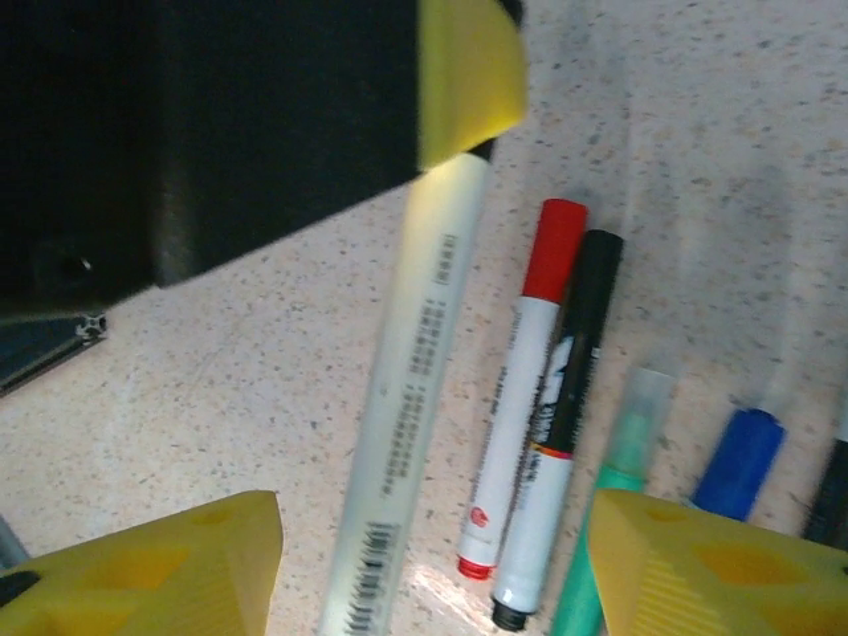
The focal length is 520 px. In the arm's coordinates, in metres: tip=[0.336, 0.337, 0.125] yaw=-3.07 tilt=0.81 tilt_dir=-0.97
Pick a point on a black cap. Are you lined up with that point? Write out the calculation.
Black cap: pixel (510, 616)
Spot straight below the gripper: (570, 475)
Offset right in the image ≈ -0.024 m
Offset up in the image ≈ -0.048 m
Image right, in the arm's axes = (cos(yaw), sin(yaw)) = (cos(-3.07), sin(-3.07)) = (-0.997, -0.072)
Image up, in the arm's axes = (-sin(yaw), cos(yaw)) = (0.072, -0.997)
Move = offset right × image right + offset up × image up = -0.024 × (-0.997, -0.072) + (-0.048) × (0.072, -0.997) = (0.020, 0.050) m
New position = tip + move = (0.336, 0.337) + (0.020, 0.050) = (0.356, 0.387) m
Length of the move = √(0.020² + 0.050²) = 0.054 m
Lined up (within 0.02 m)? 0.054 ≥ 0.02, so no
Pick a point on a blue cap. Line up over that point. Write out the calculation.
Blue cap: pixel (751, 437)
Spot straight below the gripper: (570, 475)
Offset right in the image ≈ 0.056 m
Offset up in the image ≈ 0.012 m
Image right, in the arm's axes = (cos(yaw), sin(yaw)) = (cos(-3.07), sin(-3.07)) = (-0.997, -0.072)
Image up, in the arm's axes = (-sin(yaw), cos(yaw)) = (0.072, -0.997)
Move = offset right × image right + offset up × image up = 0.056 × (-0.997, -0.072) + 0.012 × (0.072, -0.997) = (-0.055, -0.016) m
New position = tip + move = (0.336, 0.337) + (-0.055, -0.016) = (0.281, 0.321) m
Length of the move = √((-0.055)² + (-0.016)²) = 0.057 m
Lined up before the move (within 0.02 m)? 0.057 ≥ 0.02, so no
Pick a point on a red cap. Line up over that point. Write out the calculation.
Red cap: pixel (561, 228)
Spot straight below the gripper: (570, 475)
Offset right in the image ≈ 0.004 m
Offset up in the image ≈ 0.089 m
Image right, in the arm's axes = (cos(yaw), sin(yaw)) = (cos(-3.07), sin(-3.07)) = (-0.997, -0.072)
Image up, in the arm's axes = (-sin(yaw), cos(yaw)) = (0.072, -0.997)
Move = offset right × image right + offset up × image up = 0.004 × (-0.997, -0.072) + 0.089 × (0.072, -0.997) = (0.002, -0.089) m
New position = tip + move = (0.336, 0.337) + (0.002, -0.089) = (0.338, 0.248) m
Length of the move = √(0.002² + (-0.089)²) = 0.089 m
Lined up before the move (within 0.02 m)? 0.089 ≥ 0.02, so no
